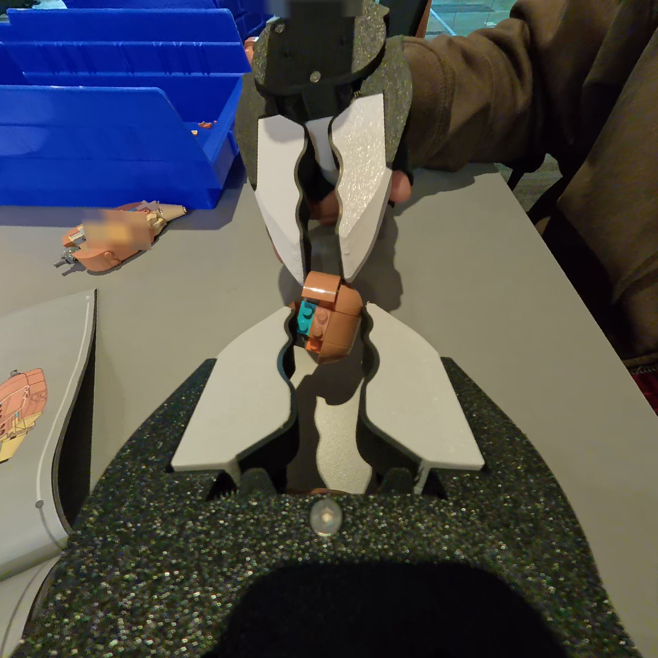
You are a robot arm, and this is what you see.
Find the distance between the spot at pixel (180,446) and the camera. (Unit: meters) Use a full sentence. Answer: The estimated depth of the spot at pixel (180,446) from the camera is 0.07 m.
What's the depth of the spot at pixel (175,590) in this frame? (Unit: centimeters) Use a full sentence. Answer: Seen from the camera, the spot at pixel (175,590) lies at a depth of 4 cm.
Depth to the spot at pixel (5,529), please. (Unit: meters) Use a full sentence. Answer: The spot at pixel (5,529) sits 0.12 m from the camera.
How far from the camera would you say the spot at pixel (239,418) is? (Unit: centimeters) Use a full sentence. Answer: Seen from the camera, the spot at pixel (239,418) lies at a depth of 7 cm.
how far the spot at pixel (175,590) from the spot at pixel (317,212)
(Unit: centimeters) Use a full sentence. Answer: As the crow flies, the spot at pixel (175,590) to the spot at pixel (317,212) is 20 cm.
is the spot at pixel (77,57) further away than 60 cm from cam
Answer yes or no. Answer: no
